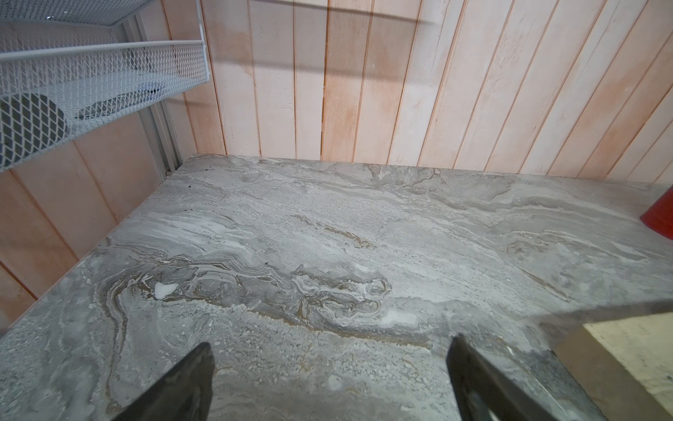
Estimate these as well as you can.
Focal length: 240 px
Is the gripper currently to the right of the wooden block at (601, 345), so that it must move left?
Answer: no
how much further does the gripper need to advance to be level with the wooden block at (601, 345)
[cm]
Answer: It's 5.3 cm.
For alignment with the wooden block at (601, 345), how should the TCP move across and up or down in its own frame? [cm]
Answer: The gripper should go 20.3 cm right and 7.2 cm down.
